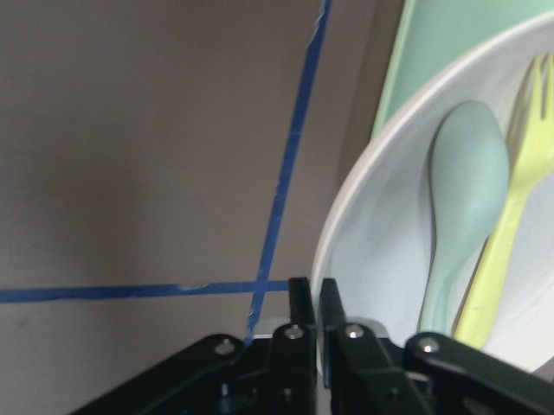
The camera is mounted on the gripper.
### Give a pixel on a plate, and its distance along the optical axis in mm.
(380, 224), 164 mm

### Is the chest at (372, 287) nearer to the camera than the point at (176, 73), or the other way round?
not visible

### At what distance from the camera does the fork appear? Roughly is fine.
182 mm

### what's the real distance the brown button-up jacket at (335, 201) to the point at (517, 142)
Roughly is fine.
no brown button-up jacket visible

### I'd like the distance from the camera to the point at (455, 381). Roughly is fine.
95 mm

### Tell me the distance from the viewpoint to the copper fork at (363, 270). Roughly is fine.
not found

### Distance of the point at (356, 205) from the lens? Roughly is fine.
153 mm

